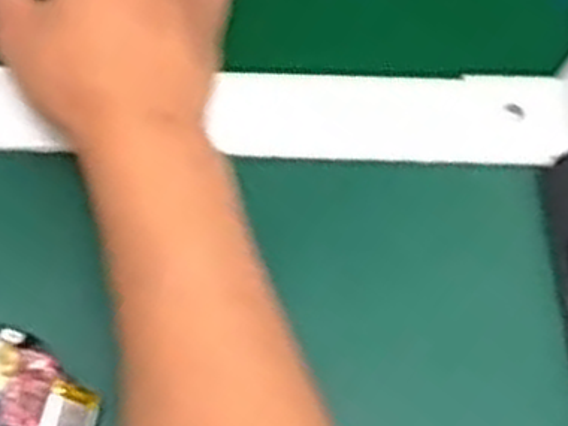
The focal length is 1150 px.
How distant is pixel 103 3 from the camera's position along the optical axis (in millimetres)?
442

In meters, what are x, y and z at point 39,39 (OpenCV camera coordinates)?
(-0.094, -0.067, 0.440)

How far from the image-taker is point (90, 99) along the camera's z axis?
0.426 meters

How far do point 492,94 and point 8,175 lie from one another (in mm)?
210

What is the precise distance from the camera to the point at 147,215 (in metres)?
0.406

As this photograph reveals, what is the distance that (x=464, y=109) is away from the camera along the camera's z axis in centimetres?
51.7

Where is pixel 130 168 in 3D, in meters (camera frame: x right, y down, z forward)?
(-0.055, -0.016, 0.415)

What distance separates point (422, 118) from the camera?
1.680 ft

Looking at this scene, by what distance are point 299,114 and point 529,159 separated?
0.097m

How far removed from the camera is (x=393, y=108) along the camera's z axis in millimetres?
511

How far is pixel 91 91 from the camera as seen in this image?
0.427 m

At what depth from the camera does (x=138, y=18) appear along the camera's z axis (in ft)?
1.446

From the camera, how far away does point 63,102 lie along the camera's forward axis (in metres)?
0.429

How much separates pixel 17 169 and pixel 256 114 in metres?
0.103

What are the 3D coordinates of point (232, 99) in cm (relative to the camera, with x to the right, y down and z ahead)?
(-2.2, -4.7, 48.8)
